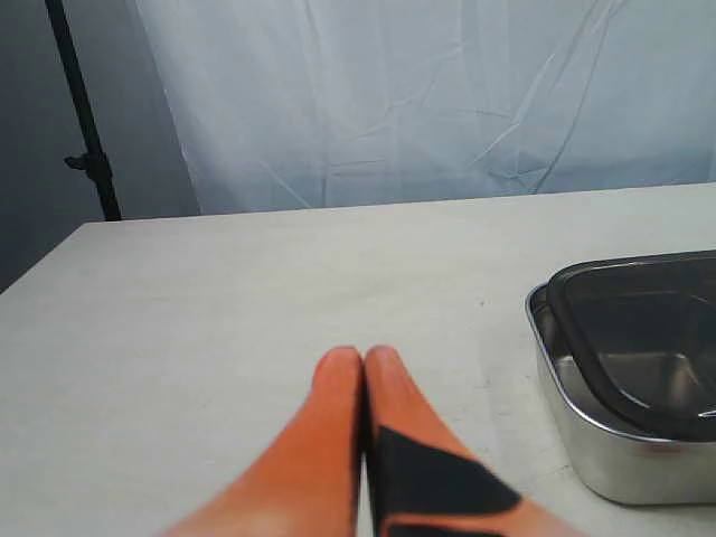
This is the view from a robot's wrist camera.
The fingertips would draw level with the lid located at (634, 316) after a forward move of 10.1 inches.
In this image, the lid located at (634, 316) sits on the gripper's right.
